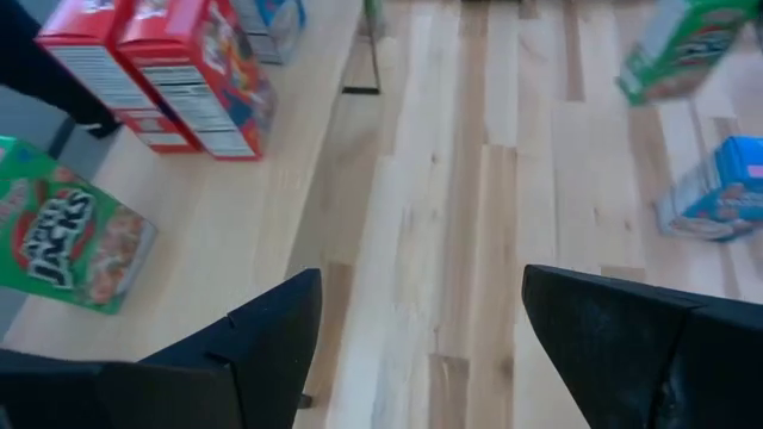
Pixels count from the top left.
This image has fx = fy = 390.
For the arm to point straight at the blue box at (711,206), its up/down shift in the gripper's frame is 5.7 cm down.
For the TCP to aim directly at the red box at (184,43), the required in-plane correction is 12.8 cm left and 7.5 cm up.
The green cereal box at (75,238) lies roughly 24.3 cm from the fingertips.
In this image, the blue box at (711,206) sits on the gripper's right.
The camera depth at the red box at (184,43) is 22.4 cm.
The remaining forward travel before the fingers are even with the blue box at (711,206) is 24.5 cm.
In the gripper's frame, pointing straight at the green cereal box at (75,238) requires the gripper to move down.
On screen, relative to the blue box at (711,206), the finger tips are lower.
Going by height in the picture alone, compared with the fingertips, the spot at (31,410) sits lower.
